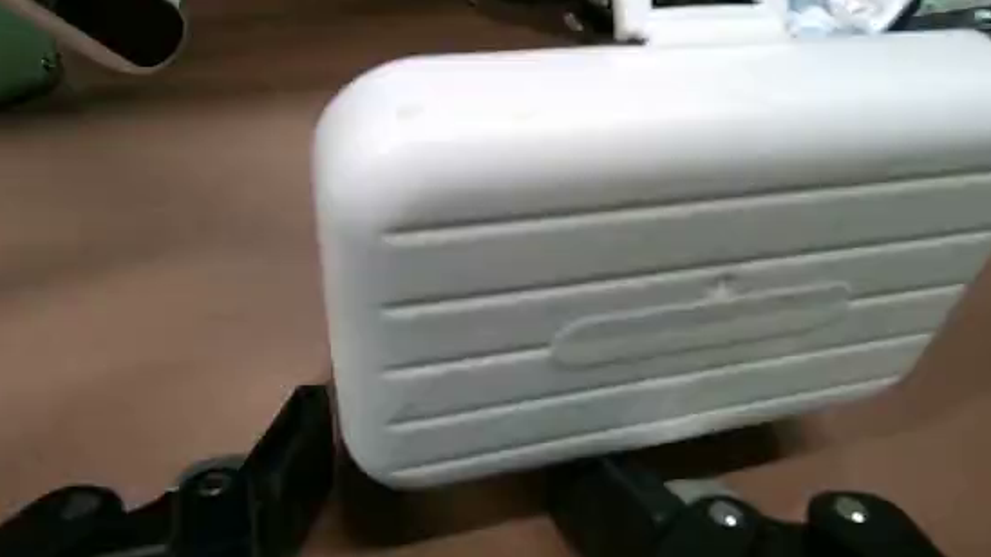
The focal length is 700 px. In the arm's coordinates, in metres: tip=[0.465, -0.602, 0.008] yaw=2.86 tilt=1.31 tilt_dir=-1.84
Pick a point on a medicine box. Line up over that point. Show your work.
Medicine box: pixel (682, 257)
Spot straight below the gripper: (451, 446)
Error right in the image ≈ 0.038 m
Error up in the image ≈ -0.043 m (as if seen from straight overhead; perspective puts the point's pixel above the landing spot)
Image right, in the arm's axes = (cos(yaw), sin(yaw)) = (cos(2.86), sin(2.86)) = (-0.961, 0.278)
Image up, in the arm's axes = (-sin(yaw), cos(yaw)) = (-0.278, -0.961)
Move = error right × image right + error up × image up = 0.038 × (-0.961, 0.278) + (-0.043) × (-0.278, -0.961) = (-0.025, 0.052) m
Goal = tip + move = (0.465, -0.602) + (-0.025, 0.052) = (0.440, -0.550) m
Distance to move = √((-0.025)² + 0.052²) = 0.058 m
Lined up before the move (within 0.02 m)? 0.058 ≥ 0.02, so no
